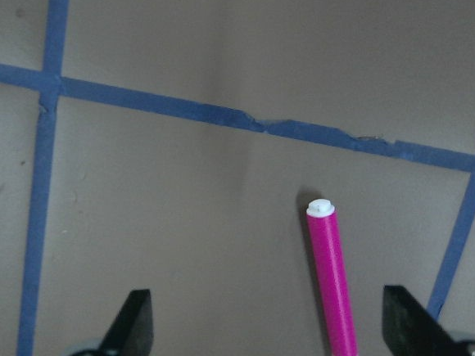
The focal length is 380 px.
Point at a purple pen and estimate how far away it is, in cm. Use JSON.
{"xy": [321, 214], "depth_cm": 20.2}
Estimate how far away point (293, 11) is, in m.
0.192
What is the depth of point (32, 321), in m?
0.228
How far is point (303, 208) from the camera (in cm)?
21.4
